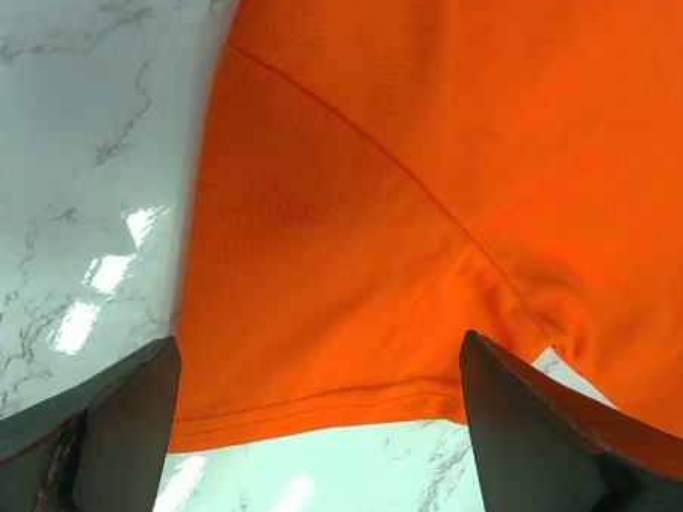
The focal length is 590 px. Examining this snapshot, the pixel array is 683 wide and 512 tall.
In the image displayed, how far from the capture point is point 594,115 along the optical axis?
22.6cm

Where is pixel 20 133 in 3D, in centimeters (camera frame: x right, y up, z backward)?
(-7.8, 3.0, -14.2)

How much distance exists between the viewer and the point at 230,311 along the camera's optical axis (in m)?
0.189

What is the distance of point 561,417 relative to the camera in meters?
0.094

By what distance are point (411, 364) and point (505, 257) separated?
0.186ft

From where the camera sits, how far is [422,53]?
177mm

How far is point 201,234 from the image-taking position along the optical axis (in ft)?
0.571

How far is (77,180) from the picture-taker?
15.3cm

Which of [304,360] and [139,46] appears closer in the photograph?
[139,46]

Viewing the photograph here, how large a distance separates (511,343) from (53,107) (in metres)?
0.190

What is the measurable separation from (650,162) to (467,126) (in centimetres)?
10.4

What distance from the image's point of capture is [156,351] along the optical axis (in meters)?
0.131

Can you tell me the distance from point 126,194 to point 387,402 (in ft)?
0.451

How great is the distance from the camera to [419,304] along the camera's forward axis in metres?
0.225

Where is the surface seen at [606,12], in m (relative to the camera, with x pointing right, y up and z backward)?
(0.091, 0.083, -0.207)

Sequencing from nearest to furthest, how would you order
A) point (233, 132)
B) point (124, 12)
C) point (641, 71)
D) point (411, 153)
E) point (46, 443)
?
point (46, 443) → point (124, 12) → point (233, 132) → point (411, 153) → point (641, 71)

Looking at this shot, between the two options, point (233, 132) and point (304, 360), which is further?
point (304, 360)

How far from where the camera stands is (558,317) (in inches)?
10.20

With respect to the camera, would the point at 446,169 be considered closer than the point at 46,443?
No

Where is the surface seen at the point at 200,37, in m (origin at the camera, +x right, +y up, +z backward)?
(-0.036, 0.056, -0.151)

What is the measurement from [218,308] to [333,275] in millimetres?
40

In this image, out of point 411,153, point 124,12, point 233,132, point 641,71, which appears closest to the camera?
point 124,12

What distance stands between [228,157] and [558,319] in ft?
0.543
